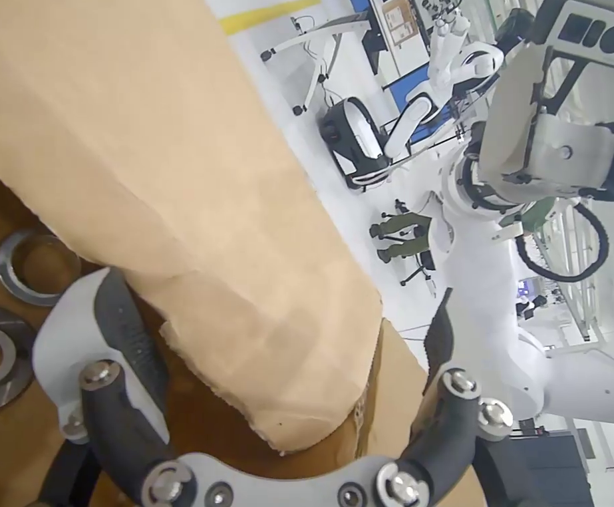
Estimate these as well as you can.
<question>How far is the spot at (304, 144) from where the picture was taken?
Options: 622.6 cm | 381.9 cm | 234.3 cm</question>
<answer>234.3 cm</answer>
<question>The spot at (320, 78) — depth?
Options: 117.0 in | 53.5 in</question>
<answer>117.0 in</answer>
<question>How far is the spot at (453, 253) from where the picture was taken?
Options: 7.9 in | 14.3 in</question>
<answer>14.3 in</answer>
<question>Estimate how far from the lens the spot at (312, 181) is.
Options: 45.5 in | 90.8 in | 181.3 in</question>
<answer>90.8 in</answer>
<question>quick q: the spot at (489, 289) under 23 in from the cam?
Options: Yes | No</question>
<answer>Yes</answer>
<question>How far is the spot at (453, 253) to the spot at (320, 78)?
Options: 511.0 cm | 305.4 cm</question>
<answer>305.4 cm</answer>
